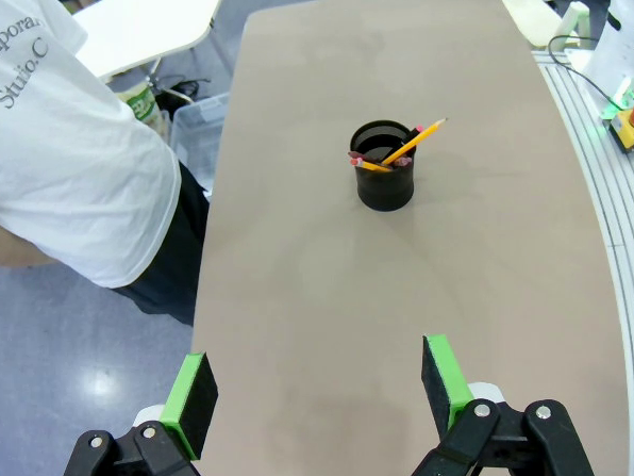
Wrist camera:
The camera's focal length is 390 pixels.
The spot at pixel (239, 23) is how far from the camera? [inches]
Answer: 92.1 in
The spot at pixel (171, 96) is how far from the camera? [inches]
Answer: 77.7 in
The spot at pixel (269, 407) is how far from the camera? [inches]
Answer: 18.0 in
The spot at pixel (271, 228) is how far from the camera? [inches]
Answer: 22.1 in
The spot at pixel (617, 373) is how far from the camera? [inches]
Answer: 14.8 in
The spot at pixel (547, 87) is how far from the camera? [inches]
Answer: 22.6 in
